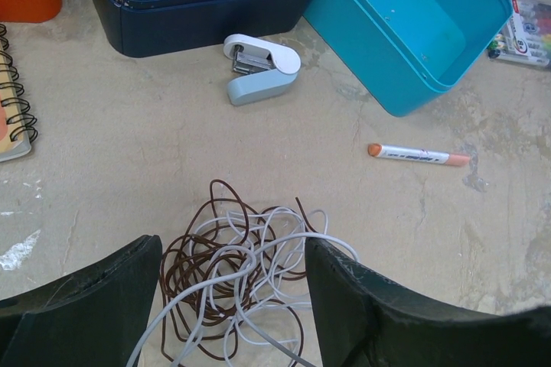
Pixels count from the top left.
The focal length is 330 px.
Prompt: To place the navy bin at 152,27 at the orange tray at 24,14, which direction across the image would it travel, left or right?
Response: left

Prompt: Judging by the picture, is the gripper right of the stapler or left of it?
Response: left

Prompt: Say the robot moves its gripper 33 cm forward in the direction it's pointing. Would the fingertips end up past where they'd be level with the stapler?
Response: Yes

